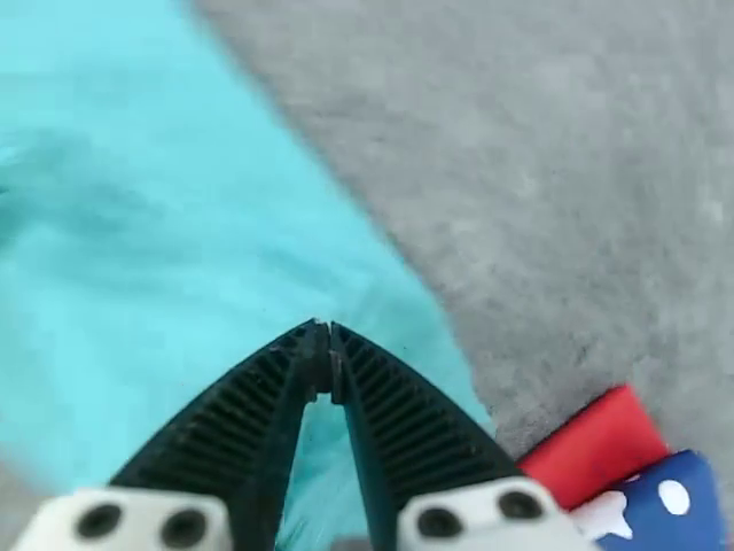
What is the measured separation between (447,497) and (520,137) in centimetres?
13.1

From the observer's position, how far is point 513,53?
0.168 meters

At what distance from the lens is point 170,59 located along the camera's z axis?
0.150 meters

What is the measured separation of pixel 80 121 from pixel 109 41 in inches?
0.93

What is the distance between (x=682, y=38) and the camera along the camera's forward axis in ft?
0.574

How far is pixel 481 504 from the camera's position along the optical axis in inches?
3.02

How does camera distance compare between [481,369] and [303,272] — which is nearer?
[303,272]

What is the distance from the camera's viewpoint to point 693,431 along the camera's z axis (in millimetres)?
218

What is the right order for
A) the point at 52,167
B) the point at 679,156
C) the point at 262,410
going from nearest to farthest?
1. the point at 262,410
2. the point at 52,167
3. the point at 679,156

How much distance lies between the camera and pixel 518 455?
208 mm

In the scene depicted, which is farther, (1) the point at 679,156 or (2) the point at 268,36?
(1) the point at 679,156

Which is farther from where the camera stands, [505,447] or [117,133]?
[505,447]

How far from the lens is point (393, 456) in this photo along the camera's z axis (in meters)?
0.091

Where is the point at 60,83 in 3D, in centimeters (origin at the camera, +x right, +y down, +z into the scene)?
(-8.4, -5.2, 14.7)

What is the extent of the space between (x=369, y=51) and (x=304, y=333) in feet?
0.293

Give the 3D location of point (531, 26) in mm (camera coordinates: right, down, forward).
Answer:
(54, -76, 166)

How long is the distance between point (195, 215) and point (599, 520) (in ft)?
0.570

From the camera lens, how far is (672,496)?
0.188 meters

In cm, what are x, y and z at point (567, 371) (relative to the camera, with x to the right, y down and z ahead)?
(8.0, 4.0, 20.2)

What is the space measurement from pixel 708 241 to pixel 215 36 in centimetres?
18.9

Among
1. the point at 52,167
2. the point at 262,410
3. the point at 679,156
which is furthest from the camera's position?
the point at 679,156

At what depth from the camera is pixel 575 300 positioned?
19.5 cm

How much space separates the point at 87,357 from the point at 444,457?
0.399 feet
